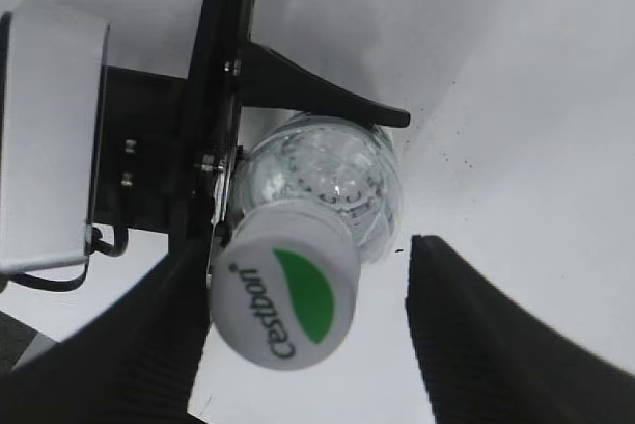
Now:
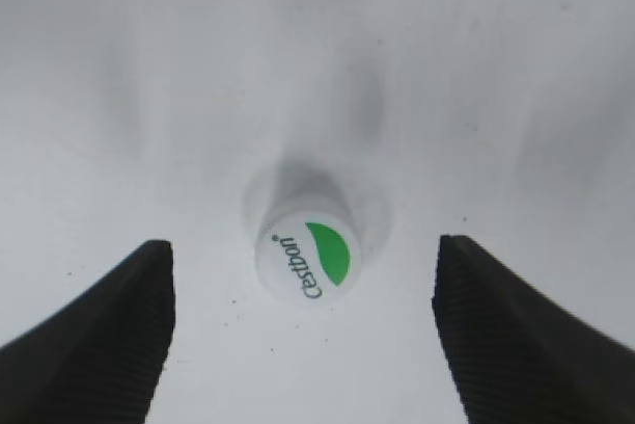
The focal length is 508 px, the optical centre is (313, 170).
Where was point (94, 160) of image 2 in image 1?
[608, 228]
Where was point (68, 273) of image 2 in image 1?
[556, 279]
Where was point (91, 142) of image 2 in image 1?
[613, 219]
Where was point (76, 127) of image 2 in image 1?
[610, 210]
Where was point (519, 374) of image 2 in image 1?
on the gripper
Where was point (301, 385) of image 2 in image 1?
out of view
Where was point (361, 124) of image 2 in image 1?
out of view
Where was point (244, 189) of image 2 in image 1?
out of view
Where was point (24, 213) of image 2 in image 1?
[553, 242]
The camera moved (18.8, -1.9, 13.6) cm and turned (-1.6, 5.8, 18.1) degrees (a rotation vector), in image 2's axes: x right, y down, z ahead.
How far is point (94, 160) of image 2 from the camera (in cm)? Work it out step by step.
Same point in image 1: (608, 228)
Lens distortion: small
With the camera's turn undone = (608, 228) rotated by (1.6, -5.8, -18.1) degrees = (544, 130)
Disparity in x = 544 - 94 = 450 px
Pixels from centre = 544 - 313 = 231 px
Depth = (focal length * move right - pixels from centre * move ahead) / disparity = (508 * 18.8 - 231 * 13.6) / 450 = (9550.4 - 3141.6) / 450 = 6408.8 / 450 = 14.2 cm
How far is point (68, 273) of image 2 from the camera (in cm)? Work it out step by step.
Same point in image 1: (556, 279)
Lens distortion: small
With the camera's turn undone = (556, 279) rotated by (1.6, -5.8, -18.1) degrees = (514, 191)
Disparity in x = 514 - 68 = 446 px
Pixels from centre = 514 - 313 = 201 px
Depth = (focal length * move right - pixels from centre * move ahead) / disparity = (508 * 18.8 - 201 * 13.6) / 446 = (9550.4 - 2733.6) / 446 = 6816.8 / 446 = 15.3 cm
